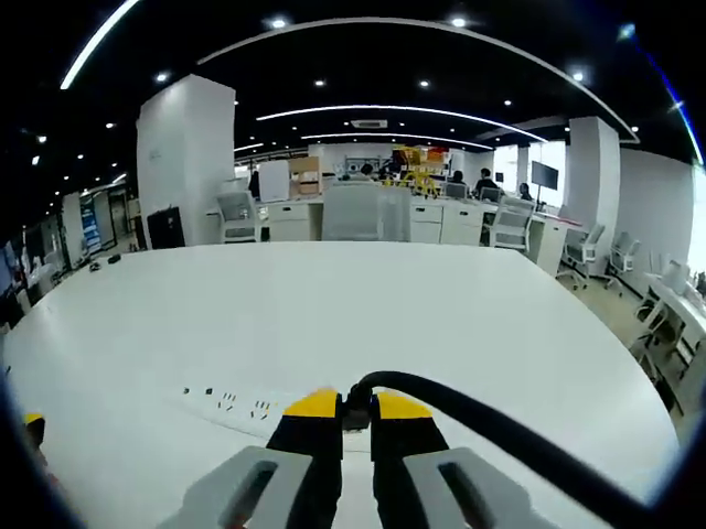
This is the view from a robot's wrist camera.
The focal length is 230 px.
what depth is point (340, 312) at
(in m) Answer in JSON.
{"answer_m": 0.38}
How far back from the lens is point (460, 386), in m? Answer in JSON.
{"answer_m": 0.23}
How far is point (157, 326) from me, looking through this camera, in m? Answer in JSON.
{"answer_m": 0.31}
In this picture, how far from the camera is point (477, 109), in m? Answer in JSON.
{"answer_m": 3.53}
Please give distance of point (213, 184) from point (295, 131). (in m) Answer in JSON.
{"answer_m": 3.33}
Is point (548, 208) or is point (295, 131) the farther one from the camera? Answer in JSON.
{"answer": "point (295, 131)"}
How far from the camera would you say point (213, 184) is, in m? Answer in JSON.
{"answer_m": 2.36}
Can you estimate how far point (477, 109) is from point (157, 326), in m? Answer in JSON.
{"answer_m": 5.82}
